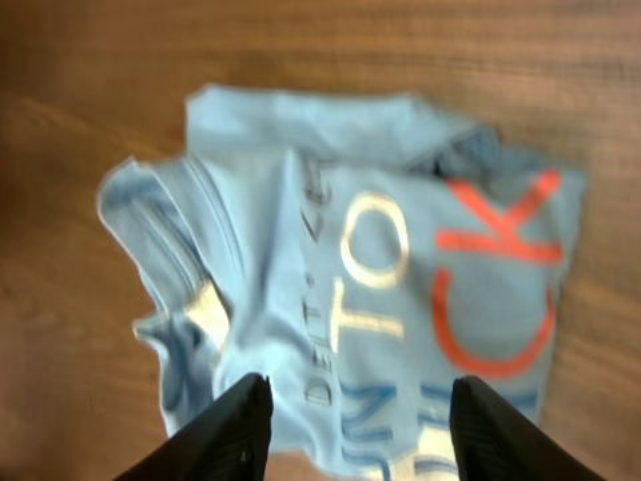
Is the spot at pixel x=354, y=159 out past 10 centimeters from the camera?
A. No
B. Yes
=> B. Yes
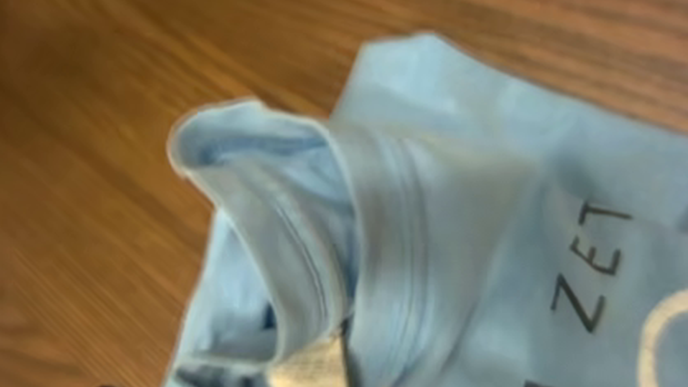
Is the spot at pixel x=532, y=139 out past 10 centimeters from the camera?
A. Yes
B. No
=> A. Yes
